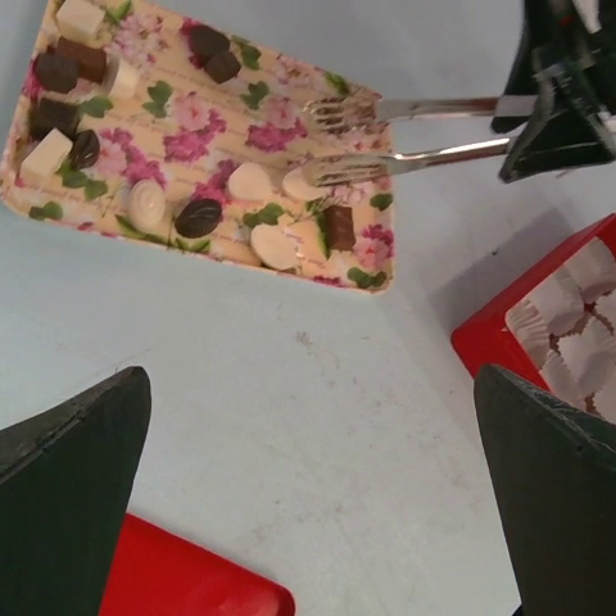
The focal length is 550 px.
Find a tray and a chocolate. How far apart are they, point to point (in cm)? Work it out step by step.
Tray: at (157, 135), depth ~ 42.0 cm
Chocolate: at (200, 216), depth ~ 40.0 cm
Offset in the image plane ~ 7.5 cm
Depth offset = 42.0 - 40.0 = 2.0 cm
Straight-line distance = sqrt(offset in the image plane**2 + depth offset**2) = sqrt(7.5**2 + 2.0**2) = 7.8 cm
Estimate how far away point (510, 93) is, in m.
0.391
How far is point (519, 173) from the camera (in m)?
0.395
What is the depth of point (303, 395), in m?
0.409
